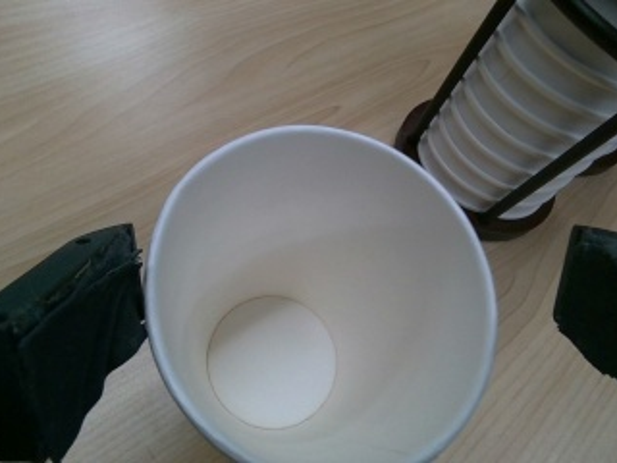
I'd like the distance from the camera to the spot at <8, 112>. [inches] around 8.9 in
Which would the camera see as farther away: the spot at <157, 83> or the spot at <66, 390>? the spot at <157, 83>
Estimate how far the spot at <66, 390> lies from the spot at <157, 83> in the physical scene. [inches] around 9.1 in
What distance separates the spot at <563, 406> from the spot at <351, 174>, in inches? around 7.0 in
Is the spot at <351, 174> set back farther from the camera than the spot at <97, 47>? nope
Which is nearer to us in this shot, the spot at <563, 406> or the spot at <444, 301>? the spot at <444, 301>
